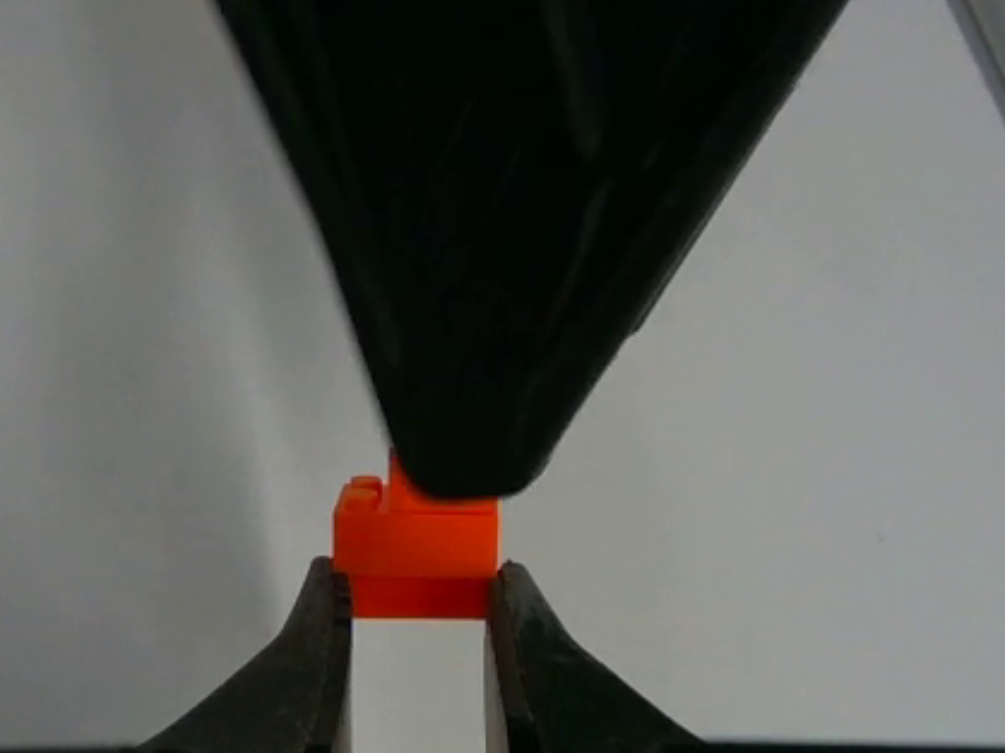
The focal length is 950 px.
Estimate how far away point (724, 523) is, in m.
0.36
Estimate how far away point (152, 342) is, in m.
0.32
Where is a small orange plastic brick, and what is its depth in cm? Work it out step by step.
Position in the image: (417, 556)
Edges: (335, 537), (498, 537)
Span in the image = 498 − 335 = 163 px
Actual span ≈ 2.4 cm
Distance = focal length × actual span / span in the image = 950 × 2.4 / 163 = 14.0 cm
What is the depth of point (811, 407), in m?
0.40
